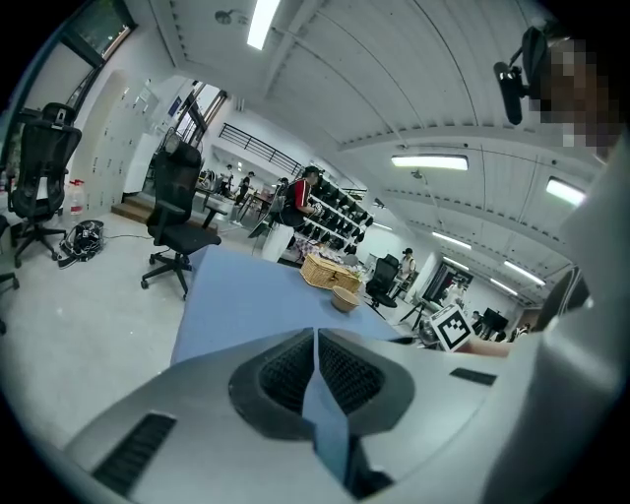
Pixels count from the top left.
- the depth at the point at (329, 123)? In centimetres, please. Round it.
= 235
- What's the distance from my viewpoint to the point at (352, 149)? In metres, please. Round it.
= 2.56
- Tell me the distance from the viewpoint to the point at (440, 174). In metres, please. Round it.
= 1.99
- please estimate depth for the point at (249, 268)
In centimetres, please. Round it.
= 49
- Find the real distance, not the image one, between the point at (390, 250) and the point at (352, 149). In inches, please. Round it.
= 137
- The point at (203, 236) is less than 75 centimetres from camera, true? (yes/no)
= No
